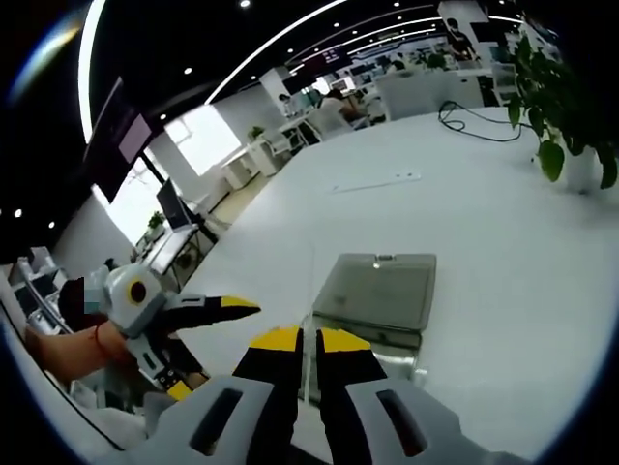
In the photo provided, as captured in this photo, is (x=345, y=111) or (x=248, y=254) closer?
(x=248, y=254)

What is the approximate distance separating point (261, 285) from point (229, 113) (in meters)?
6.104

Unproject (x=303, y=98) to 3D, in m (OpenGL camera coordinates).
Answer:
(-0.127, 2.529, -3.127)

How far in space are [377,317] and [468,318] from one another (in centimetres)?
12.5

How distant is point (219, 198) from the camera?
15.722ft

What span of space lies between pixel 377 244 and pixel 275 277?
231mm

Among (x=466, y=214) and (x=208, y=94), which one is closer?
(x=466, y=214)

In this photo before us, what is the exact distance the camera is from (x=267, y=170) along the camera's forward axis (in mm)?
3924

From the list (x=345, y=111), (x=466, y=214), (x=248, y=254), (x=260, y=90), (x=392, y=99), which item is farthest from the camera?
(x=260, y=90)

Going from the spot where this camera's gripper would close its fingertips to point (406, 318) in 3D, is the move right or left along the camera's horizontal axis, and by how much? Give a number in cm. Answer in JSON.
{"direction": "right", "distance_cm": 11.2}

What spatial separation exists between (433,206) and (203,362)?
587mm

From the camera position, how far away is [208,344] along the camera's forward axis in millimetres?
383

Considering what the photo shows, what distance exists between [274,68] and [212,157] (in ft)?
9.887

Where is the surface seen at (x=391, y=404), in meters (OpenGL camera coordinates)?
(0.027, -0.056, -0.047)

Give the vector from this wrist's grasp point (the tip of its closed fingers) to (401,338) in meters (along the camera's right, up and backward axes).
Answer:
(0.104, -0.058, -0.078)

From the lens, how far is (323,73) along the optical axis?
205.9 cm

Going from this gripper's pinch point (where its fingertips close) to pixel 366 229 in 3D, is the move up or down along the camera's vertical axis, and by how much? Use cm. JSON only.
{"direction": "up", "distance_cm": 7.8}

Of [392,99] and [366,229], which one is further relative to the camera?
[392,99]

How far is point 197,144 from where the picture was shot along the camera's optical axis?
4295 mm

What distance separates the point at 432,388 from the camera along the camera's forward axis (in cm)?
15.2

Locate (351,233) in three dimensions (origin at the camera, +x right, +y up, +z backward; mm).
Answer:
(86, 6, -420)

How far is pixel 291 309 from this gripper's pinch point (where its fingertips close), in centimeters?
24.1

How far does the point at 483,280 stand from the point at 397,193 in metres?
0.288

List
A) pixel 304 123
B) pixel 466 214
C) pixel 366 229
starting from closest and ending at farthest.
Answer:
pixel 466 214 < pixel 366 229 < pixel 304 123

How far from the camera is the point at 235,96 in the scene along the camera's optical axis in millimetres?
4828

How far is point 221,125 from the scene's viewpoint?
184.65 inches

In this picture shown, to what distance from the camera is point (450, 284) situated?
233 mm
